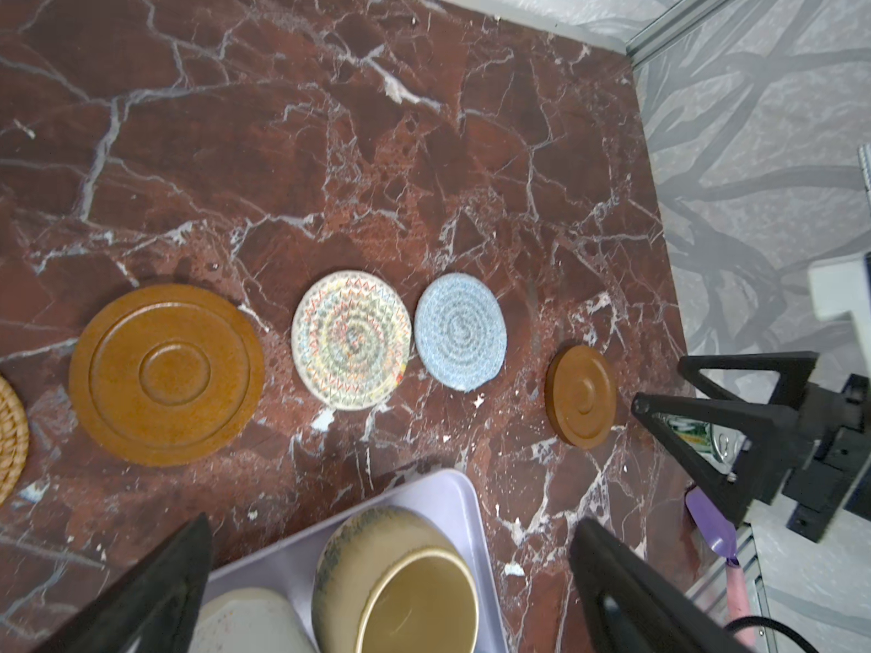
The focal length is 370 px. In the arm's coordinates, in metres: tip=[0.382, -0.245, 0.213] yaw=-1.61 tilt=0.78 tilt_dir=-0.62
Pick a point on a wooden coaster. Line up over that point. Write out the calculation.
Wooden coaster: at (166, 370)
Where the gripper would land: (258, 444)
Error right in the image ≈ -0.061 m
Error up in the image ≈ 0.049 m
Image right, in the arm's axes = (cos(yaw), sin(yaw)) = (cos(-1.61), sin(-1.61)) = (-0.039, -0.999)
Image up, in the arm's axes = (-sin(yaw), cos(yaw)) = (0.999, -0.039)
Move = error right * image right + error up * image up = -0.061 * (-0.039, -0.999) + 0.049 * (0.999, -0.039) = (0.051, 0.059) m
Goal = tip + move = (0.382, -0.245) + (0.051, 0.059) = (0.433, -0.186) m
Distance to move = sqrt(0.051^2 + 0.059^2) = 0.078 m
Already lined up (within 0.02 m)? 0.078 >= 0.02, so no
